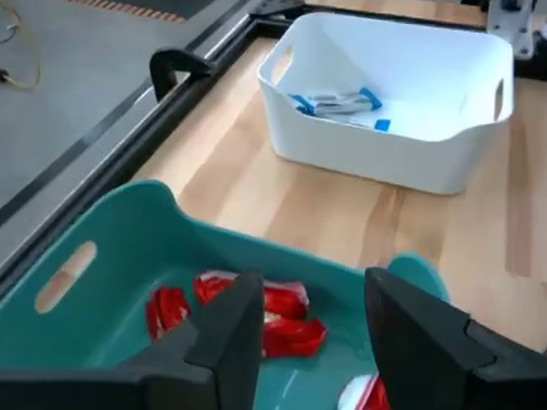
Estimate how far from the lens the white basket at pixel (x=400, y=97) is. I need it in centimeters. Leave out the unit.
Answer:
41.8
the teal basket at pixel (x=62, y=285) further than 42 cm from cam
Answer:
no
What's the depth to the surface at (x=295, y=390)? I need it in centimeters. Leave out the unit.
Answer:
23.7
Say the depth of the red bar at pixel (x=366, y=404). I need it in centimeters. Leave out the unit.
Answer:
21.0
In this image, which is closer: the surface at (x=88, y=312) or the surface at (x=344, y=191)?
Answer:
surface at (x=88, y=312)
How far apart are the surface at (x=40, y=48) and the teal basket at pixel (x=62, y=285) in real space, point to point? I need it in centimeters. Leave out the unit.
Answer:
269.4
